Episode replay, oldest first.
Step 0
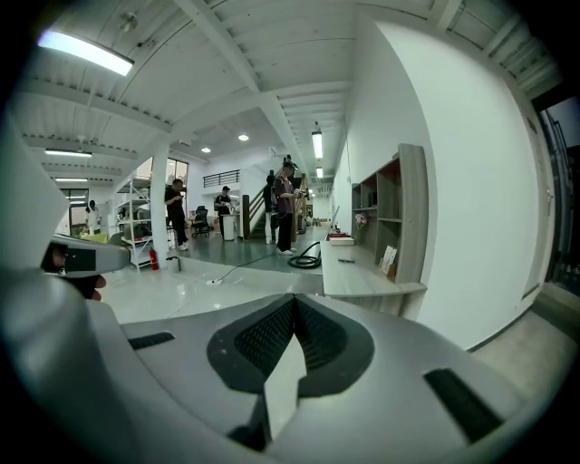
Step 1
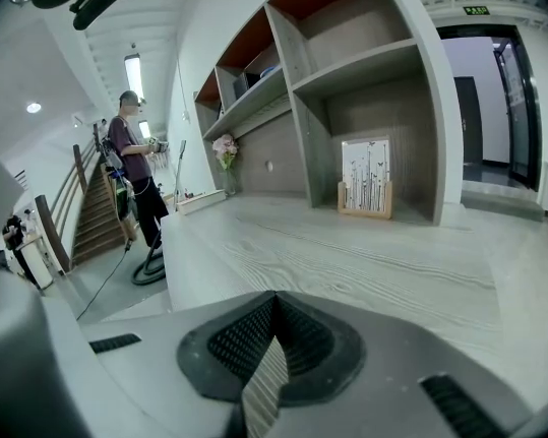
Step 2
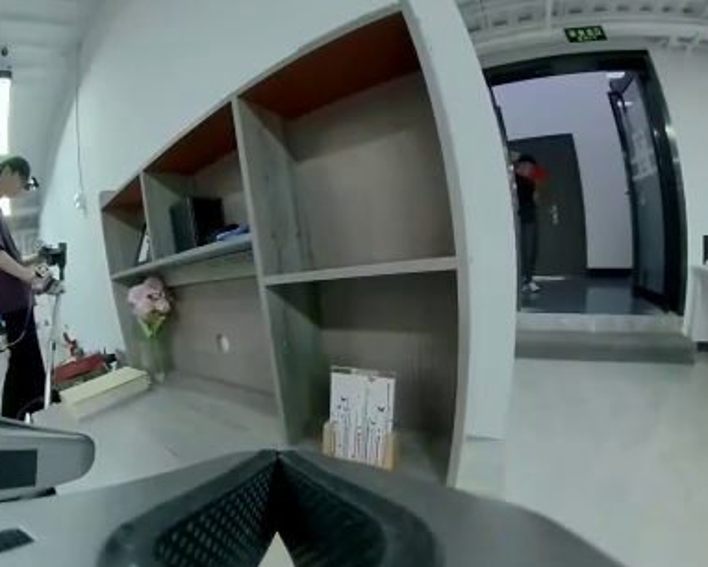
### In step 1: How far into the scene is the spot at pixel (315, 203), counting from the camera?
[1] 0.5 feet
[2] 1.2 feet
2

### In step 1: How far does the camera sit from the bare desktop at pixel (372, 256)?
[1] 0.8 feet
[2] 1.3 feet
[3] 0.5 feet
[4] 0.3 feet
3

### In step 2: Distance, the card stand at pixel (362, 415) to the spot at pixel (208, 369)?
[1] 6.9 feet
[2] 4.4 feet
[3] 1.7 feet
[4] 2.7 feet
3

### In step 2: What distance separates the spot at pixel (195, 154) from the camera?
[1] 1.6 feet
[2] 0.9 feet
1

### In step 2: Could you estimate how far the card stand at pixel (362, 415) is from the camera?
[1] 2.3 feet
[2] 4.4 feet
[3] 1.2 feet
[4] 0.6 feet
3

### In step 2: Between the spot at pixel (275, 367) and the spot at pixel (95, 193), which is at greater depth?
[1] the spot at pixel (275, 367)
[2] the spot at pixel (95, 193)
2

